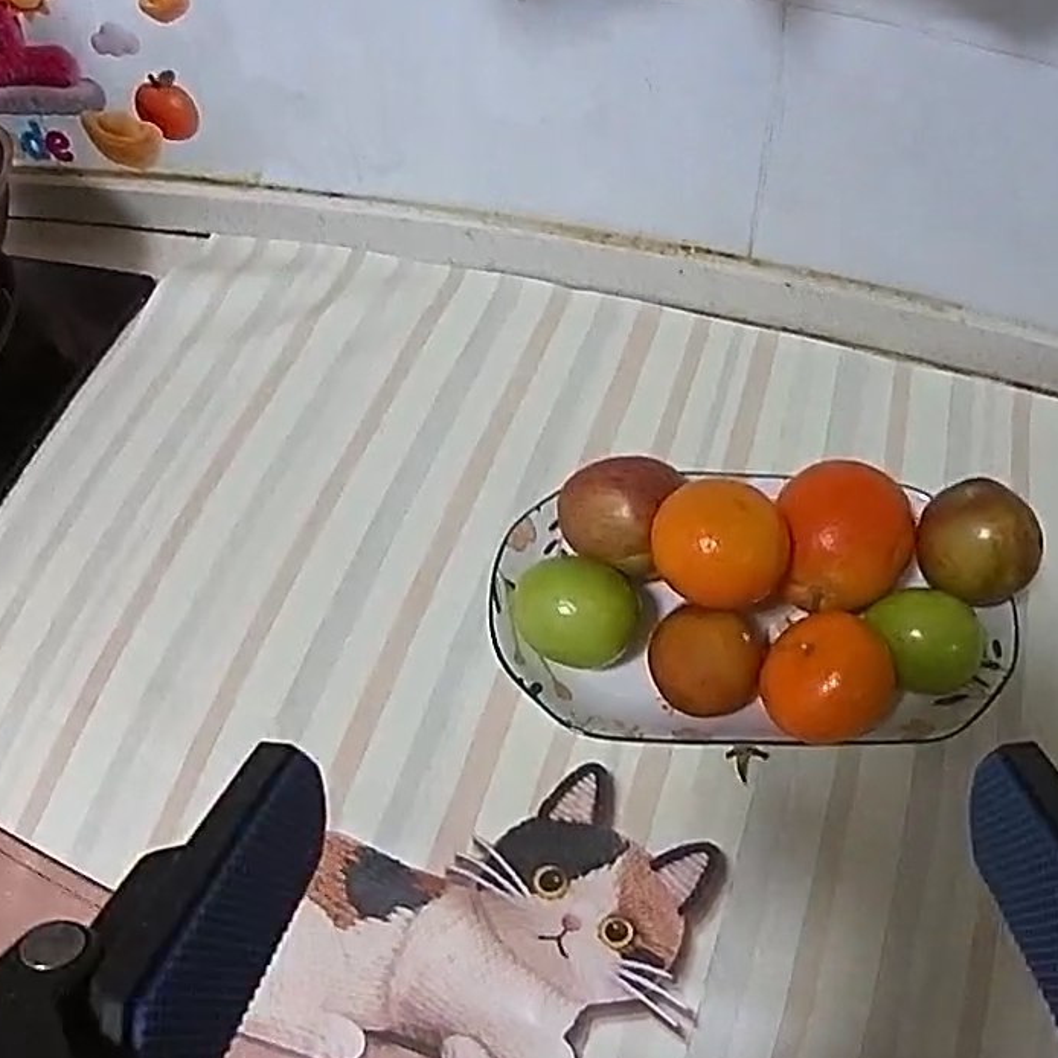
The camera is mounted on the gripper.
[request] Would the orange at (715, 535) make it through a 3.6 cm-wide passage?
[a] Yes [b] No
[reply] b
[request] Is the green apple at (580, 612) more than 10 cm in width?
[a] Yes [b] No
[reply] b
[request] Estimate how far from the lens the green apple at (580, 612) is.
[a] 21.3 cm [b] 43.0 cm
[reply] b
